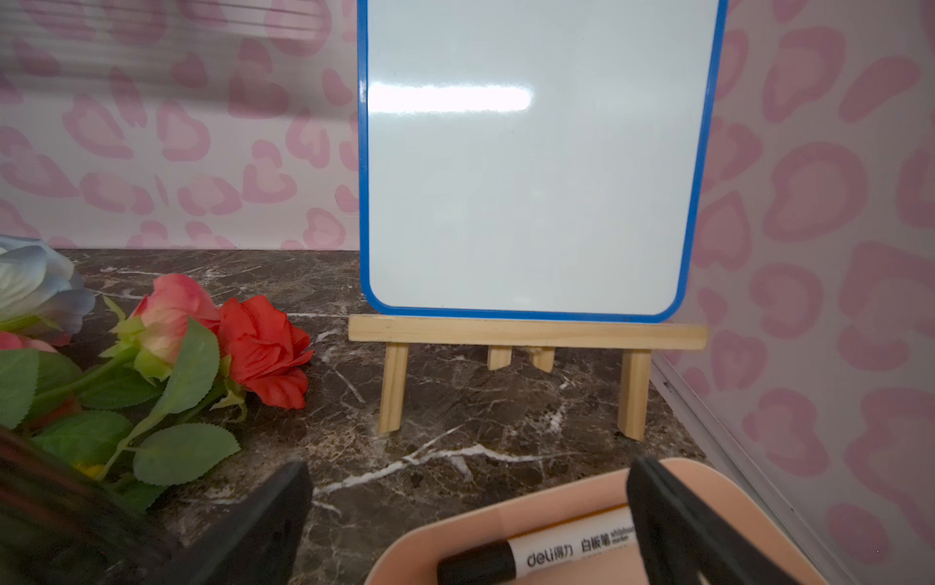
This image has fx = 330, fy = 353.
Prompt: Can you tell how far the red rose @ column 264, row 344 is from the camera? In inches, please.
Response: around 9.2 in

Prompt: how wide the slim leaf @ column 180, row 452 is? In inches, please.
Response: around 1.3 in

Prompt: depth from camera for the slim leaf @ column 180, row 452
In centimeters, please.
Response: around 19.9 cm

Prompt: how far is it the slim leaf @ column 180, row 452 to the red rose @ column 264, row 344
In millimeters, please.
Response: around 73 mm

